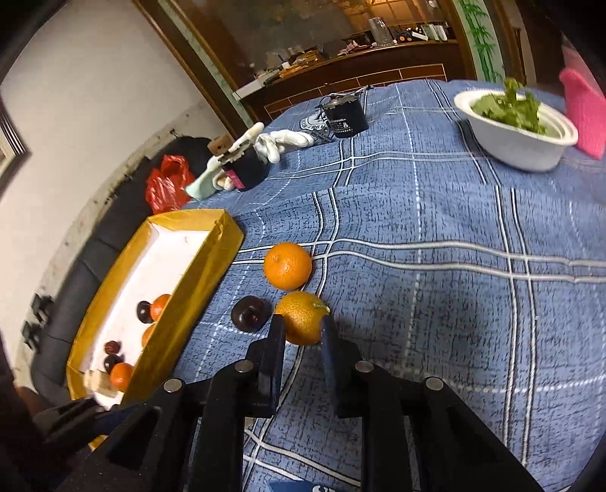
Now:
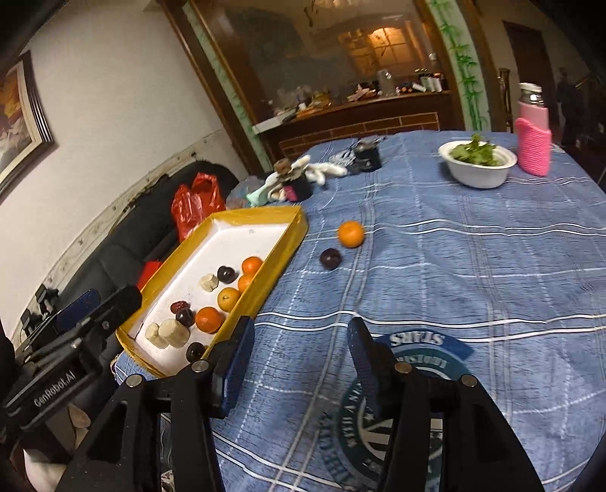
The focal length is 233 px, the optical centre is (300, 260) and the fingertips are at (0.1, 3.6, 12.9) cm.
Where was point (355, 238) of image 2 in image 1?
[289, 278]
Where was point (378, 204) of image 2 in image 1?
[345, 200]
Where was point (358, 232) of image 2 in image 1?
[295, 266]
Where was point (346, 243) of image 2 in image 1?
[277, 284]
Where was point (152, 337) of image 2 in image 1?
[87, 387]
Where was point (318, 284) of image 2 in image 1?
[231, 355]
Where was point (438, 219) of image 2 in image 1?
[454, 241]
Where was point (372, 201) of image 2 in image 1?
[336, 195]
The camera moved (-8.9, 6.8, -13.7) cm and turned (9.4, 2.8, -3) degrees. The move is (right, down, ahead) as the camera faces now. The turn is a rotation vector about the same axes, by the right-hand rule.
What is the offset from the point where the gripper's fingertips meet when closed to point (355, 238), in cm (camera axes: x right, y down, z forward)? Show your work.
Match in image 1: (289, 278)
Lens distortion: small
With the camera's turn undone = (289, 278) rotated by (-9.4, -2.8, 3) degrees = (275, 317)
Shift in x = 275 - 355 = -80 px
Pixels from centre = 275 - 300 = -25 px
Depth = (focal length * move right - pixels from centre * move ahead) / shift = (233 * (-8.9) - (-25) * (-13.7)) / (-80) = (-2073.7 - 342.5) / (-80) = -2416.2 / (-80) = 30.2 cm
Right of the camera: about 7.3 cm
Down from the camera: about -3.0 cm
Offset = (right, down, depth) - fingertips = (7.3, -3.0, 30.2) - (0.1, 3.6, 12.9) = (7.2, -6.6, 17.3) cm
Between the fingers? no
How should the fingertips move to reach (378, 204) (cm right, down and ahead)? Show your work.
Match in image 1: (345, 200)
Lens distortion: too large to triangulate
Depth by eye: about 33.3 cm
Right of the camera: about 11.9 cm
Down from the camera: about -8.5 cm
Offset = (right, down, depth) - fingertips = (11.9, -8.5, 33.3) - (0.1, 3.6, 12.9) = (11.8, -12.1, 20.4) cm
Between the fingers? no
